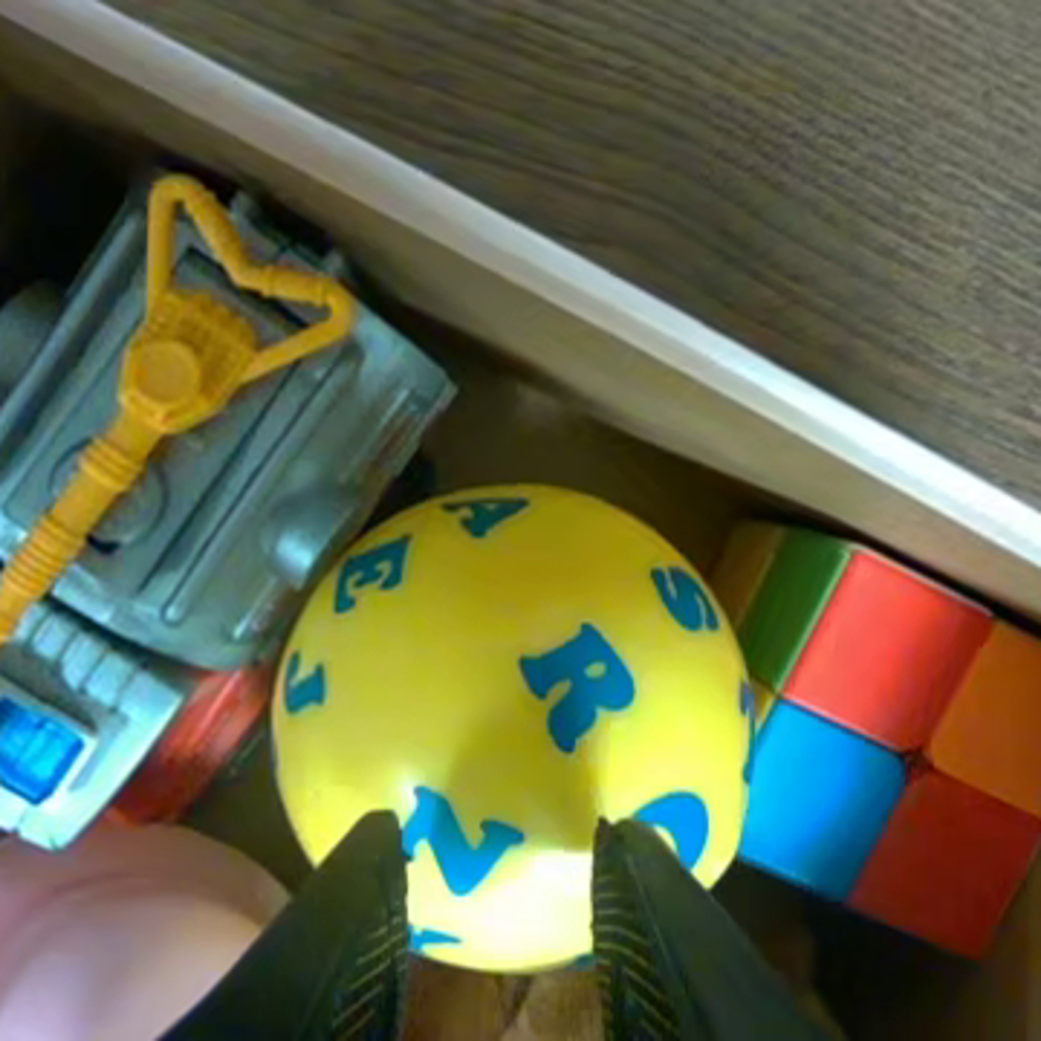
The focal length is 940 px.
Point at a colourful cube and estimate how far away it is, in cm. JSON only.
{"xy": [958, 848], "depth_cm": 14.1}
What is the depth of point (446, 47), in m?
0.176
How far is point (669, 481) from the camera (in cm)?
18.4
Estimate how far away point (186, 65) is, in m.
0.081
